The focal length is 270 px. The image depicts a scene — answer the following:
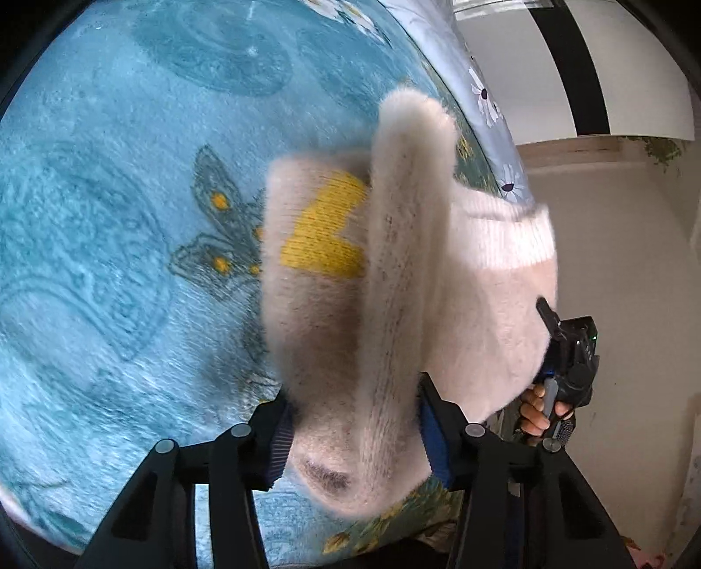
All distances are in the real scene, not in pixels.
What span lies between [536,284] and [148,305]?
30.8 centimetres

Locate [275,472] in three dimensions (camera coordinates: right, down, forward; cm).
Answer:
(-2.4, 5.0, 6.9)

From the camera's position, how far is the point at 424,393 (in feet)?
0.343

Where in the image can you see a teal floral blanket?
(110, 197)

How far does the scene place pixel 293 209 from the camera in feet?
0.365

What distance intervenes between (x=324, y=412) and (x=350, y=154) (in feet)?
0.494

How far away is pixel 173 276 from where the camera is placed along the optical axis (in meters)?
0.084

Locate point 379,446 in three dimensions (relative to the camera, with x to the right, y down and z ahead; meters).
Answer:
(0.011, 0.059, 0.103)

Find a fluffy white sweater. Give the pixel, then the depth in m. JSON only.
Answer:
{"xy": [394, 272], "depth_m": 0.108}

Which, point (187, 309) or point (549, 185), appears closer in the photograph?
point (187, 309)

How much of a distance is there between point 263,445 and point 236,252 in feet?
0.250

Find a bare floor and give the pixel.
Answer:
(614,285)

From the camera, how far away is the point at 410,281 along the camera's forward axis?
0.108 m

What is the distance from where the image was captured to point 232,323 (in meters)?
0.103

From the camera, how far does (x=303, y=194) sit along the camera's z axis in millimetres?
112

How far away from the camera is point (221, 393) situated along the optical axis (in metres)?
0.097

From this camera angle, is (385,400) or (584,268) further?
(584,268)

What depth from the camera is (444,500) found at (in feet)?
0.919

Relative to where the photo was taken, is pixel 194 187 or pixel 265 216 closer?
pixel 194 187

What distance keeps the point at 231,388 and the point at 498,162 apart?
69.6 centimetres
